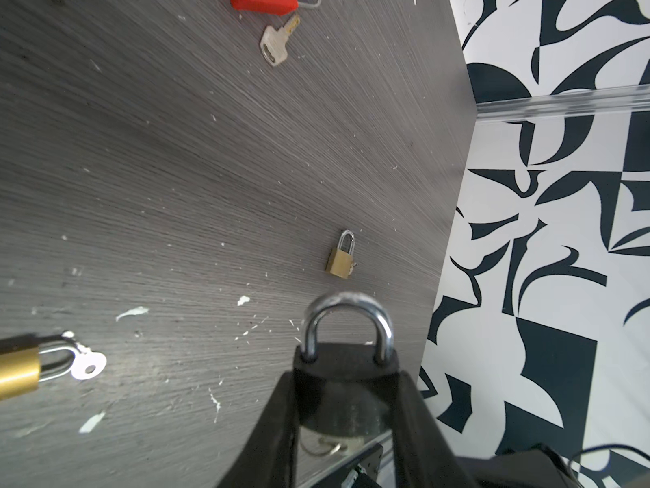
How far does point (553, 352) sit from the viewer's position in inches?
20.70

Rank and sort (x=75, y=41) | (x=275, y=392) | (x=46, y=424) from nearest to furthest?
(x=275, y=392) → (x=75, y=41) → (x=46, y=424)

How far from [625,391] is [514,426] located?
0.648 ft

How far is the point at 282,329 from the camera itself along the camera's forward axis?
0.273 m

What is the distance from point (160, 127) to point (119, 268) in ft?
0.268

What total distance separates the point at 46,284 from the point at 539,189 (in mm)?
798

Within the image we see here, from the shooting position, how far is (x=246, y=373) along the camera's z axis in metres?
0.250

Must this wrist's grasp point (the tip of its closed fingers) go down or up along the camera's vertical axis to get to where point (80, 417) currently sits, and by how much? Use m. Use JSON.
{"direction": "down", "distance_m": 0.044}

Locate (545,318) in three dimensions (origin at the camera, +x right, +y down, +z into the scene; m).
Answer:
(0.461, 0.145, 0.544)

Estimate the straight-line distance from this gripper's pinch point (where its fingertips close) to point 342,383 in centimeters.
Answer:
2.0

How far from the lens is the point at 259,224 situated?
234 millimetres

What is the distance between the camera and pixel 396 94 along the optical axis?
361mm

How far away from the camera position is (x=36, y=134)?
13.5 cm

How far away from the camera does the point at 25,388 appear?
0.467 feet

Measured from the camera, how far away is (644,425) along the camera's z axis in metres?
0.436

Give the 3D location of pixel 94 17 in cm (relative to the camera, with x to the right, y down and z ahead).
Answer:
(-11.5, -10.6, 14.0)

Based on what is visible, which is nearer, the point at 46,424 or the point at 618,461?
the point at 46,424

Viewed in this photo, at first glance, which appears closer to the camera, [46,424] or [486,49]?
[46,424]

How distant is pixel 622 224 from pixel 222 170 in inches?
28.73

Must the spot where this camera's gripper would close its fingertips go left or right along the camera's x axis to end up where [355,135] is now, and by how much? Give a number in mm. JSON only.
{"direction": "right", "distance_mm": 30}

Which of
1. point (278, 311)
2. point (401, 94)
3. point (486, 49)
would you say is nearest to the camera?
point (278, 311)

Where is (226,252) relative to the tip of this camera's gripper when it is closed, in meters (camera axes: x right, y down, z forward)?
(-0.081, -0.042, 0.120)

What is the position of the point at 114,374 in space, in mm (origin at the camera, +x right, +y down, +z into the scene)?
(-126, 73, 176)

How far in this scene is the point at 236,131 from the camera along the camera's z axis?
8.04 inches

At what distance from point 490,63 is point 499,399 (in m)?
0.693

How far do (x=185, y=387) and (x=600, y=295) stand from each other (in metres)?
0.702
